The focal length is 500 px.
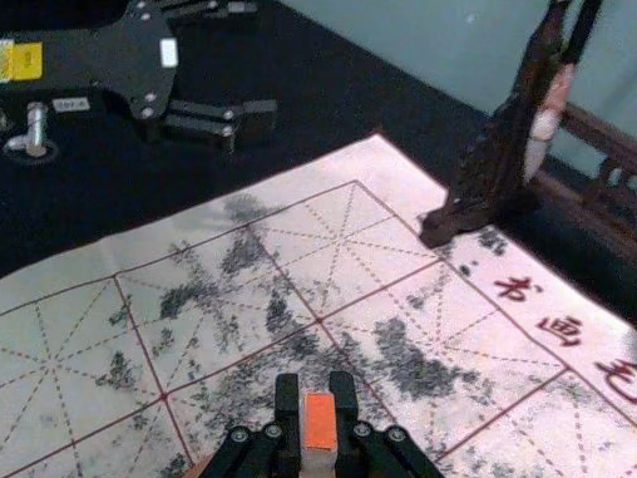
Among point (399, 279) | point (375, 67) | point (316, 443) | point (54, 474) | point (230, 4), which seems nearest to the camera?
point (316, 443)

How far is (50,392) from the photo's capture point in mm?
263

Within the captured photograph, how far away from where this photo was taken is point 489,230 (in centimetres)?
35.5

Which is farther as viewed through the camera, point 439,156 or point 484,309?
point 439,156

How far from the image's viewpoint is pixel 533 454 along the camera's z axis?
0.802 feet

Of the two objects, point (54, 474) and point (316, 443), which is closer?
point (316, 443)

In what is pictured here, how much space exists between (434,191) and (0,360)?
1.027 feet

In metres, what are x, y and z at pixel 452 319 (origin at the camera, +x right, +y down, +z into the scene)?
(0.080, 0.048, 0.302)

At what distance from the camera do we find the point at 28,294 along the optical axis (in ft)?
1.011

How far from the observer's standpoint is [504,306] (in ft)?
1.009

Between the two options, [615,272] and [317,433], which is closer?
[317,433]

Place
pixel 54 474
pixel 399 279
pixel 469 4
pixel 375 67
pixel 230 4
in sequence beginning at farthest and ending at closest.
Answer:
pixel 375 67
pixel 469 4
pixel 399 279
pixel 230 4
pixel 54 474

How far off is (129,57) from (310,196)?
0.557 feet

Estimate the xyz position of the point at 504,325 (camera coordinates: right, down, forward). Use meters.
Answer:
(0.110, 0.051, 0.298)

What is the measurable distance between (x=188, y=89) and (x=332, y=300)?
0.303 meters

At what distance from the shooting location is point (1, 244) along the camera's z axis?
0.338 metres

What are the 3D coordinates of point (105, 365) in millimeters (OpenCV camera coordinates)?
(-121, 72, 275)

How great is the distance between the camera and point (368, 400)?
26.5 cm

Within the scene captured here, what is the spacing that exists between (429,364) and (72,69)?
0.251 meters

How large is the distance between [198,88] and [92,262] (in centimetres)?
24.4

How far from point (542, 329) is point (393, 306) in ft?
0.286

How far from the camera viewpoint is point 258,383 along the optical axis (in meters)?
0.272

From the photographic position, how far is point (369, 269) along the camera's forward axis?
330mm
